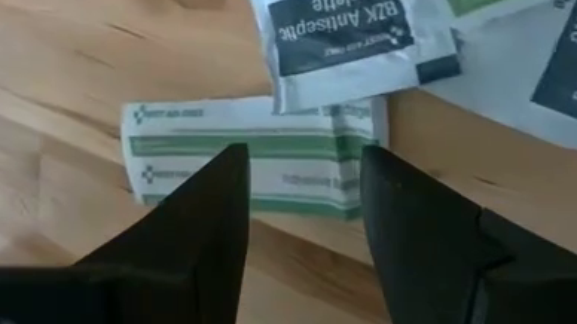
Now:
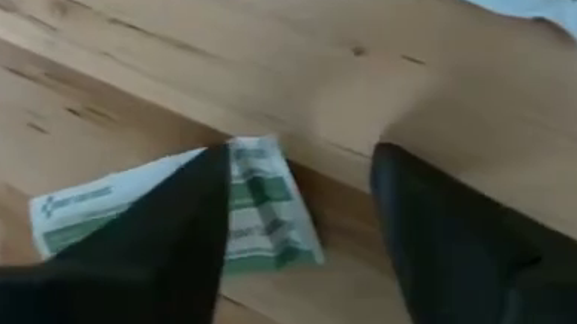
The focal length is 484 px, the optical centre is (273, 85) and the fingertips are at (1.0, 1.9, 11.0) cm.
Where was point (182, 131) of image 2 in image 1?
[283, 244]
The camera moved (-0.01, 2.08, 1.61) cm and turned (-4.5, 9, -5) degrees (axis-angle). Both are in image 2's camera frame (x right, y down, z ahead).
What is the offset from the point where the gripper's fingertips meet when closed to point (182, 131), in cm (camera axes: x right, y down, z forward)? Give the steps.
Match in image 1: (283, 244)
Lens distortion: small
Corrected for the turn = (283, 244) rotated by (4.5, -9, 5) degrees = (195, 201)
Parallax in y = 201 - 131 = 70 px
Pixels from centre = 201 - 85 = 116 px
Depth = (focal length * move down - pixels from centre * move ahead) / parallax = (484 * 2.08 - 116 * 1.61) / 70 = (1006.72 - 186.76) / 70 = 819.96 / 70 = 11.7 cm
Right of the camera = (x - centre x) * depth / focal length = (182 - 273) * 11.7 / 484 = -2.2 cm
Down from the camera = (y - centre y) * depth / focal length = (131 - 85) * 11.7 / 484 = 1.1 cm
Offset = (right, down, depth) - fingertips = (-2.2, 1.1, 11.7) - (1.0, 1.9, 11.0) = (-3.2, -0.8, 0.7) cm
Would the fingertips close on that exact spot? maybe
